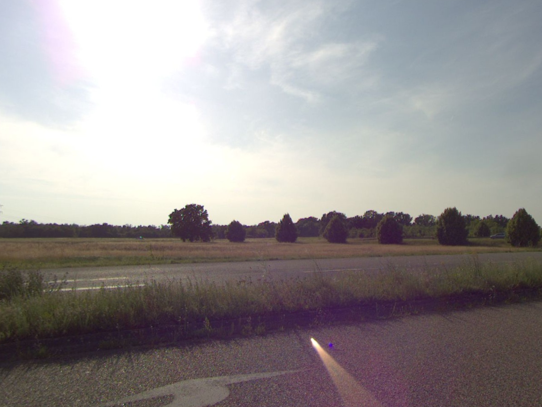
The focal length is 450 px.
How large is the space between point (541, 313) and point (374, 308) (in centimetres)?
286

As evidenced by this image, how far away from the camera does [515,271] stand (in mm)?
10043

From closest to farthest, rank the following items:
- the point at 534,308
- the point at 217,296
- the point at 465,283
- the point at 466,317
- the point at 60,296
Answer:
the point at 60,296
the point at 217,296
the point at 466,317
the point at 534,308
the point at 465,283

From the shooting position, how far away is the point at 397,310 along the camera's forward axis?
7538 mm

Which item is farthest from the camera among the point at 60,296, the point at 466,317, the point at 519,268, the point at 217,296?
the point at 519,268

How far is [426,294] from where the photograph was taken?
8.46 metres

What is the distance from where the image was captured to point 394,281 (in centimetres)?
872

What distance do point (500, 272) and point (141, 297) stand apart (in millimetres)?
8109

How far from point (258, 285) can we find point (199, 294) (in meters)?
1.40

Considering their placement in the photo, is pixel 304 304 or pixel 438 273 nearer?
pixel 304 304

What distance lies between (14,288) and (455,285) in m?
7.89

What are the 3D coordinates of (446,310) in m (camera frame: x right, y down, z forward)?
(2.97, 1.75, 7.66)

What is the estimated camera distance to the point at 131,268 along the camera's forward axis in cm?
1312

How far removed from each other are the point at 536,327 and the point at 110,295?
6104mm

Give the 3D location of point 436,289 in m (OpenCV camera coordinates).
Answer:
(3.18, 1.60, 8.67)

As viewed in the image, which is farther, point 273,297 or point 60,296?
point 273,297

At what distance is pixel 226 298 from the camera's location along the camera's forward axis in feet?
21.7

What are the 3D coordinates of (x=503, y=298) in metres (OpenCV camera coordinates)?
(4.62, 1.82, 9.04)

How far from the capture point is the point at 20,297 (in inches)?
239

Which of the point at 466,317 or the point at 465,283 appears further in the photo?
the point at 465,283

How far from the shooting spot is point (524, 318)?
723 centimetres

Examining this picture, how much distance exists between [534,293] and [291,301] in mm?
5963

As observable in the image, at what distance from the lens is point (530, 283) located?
1020cm
